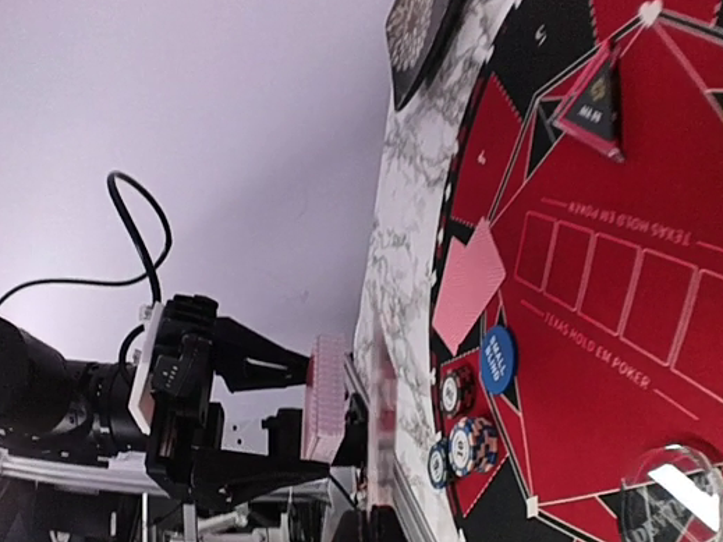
If I'm looking through this camera, how far away is the spot at pixel [42, 134] in cm?
Answer:
Maybe 64.4 centimeters.
Which is at less depth: the spot at pixel [534, 316] or the spot at pixel [616, 85]?
Answer:
The spot at pixel [616, 85] is the nearer one.
Estimate the distance that separates the spot at pixel [616, 85] and the spot at pixel [204, 496]. Use cm.
Answer:
Approximately 32.3 centimeters.
State how much farther from the camera the spot at pixel [10, 527] is than the spot at pixel [309, 166]. Use cm.
Answer:
About 233.8 centimeters further away.
Based on this photo, what's the distance between the spot at pixel [309, 396] and the spot at pixel [10, 527] in cm?
Answer:
My estimate is 475.4 centimeters.
In this picture, how far from the camera is the spot at pixel [309, 396] in cm?
Answer:
The camera is 26.4 centimeters from the spot at pixel [309, 396].
At what distance from the camera does the spot at pixel [204, 496] appear in cm?
Answer:
I'd say 24.4 centimeters.
